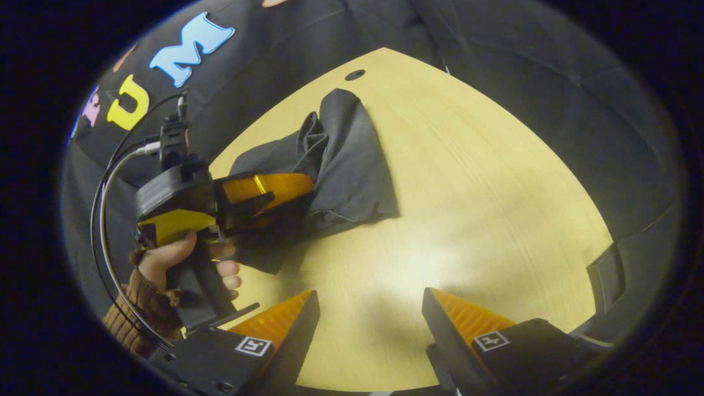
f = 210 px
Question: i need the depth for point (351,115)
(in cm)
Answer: 29.2

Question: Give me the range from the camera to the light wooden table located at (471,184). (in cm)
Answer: 19.6

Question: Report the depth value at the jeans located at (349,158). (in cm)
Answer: 26.6

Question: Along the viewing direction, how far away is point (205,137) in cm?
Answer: 62.7

